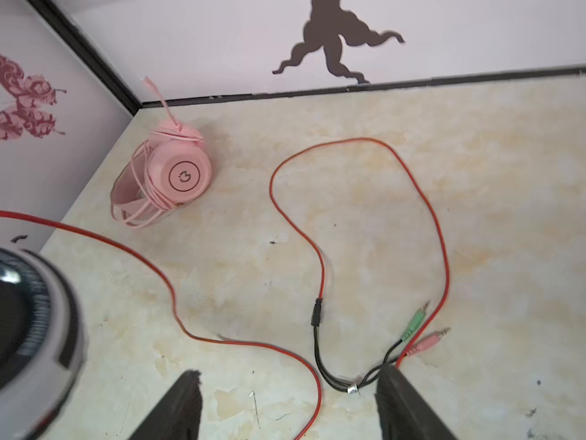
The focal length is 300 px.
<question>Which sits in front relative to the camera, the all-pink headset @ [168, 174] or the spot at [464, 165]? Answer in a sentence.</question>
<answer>Between the all-pink headset @ [168, 174] and the spot at [464, 165], the one that comes first in depth is the spot at [464, 165].</answer>
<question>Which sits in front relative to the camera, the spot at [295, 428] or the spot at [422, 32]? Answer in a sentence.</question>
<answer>Between the spot at [295, 428] and the spot at [422, 32], the one that comes first in depth is the spot at [295, 428].</answer>
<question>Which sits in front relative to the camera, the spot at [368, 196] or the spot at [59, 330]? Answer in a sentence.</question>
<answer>Between the spot at [368, 196] and the spot at [59, 330], the one that comes first in depth is the spot at [59, 330].</answer>
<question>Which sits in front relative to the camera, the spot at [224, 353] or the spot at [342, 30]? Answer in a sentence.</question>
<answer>Between the spot at [224, 353] and the spot at [342, 30], the one that comes first in depth is the spot at [224, 353].</answer>
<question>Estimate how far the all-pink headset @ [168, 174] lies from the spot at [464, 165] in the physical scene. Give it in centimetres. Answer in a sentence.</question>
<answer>The distance of the spot at [464, 165] from the all-pink headset @ [168, 174] is about 43.3 cm.</answer>
